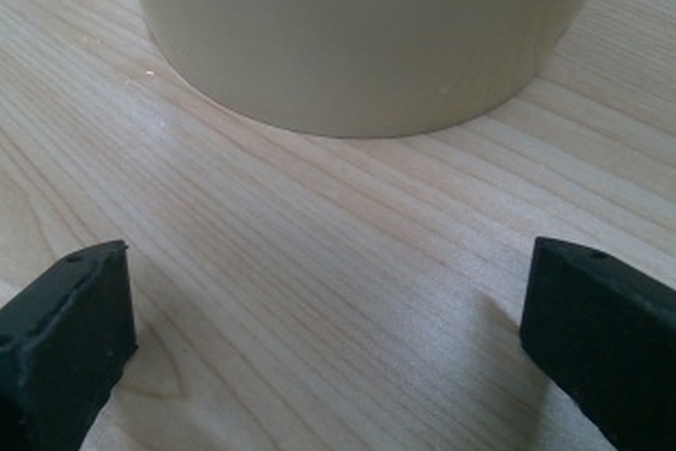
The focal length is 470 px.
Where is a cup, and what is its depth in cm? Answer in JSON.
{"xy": [339, 50], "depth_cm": 10.0}
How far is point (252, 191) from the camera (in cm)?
11.8
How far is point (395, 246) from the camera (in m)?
0.111
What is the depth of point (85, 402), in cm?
6.8
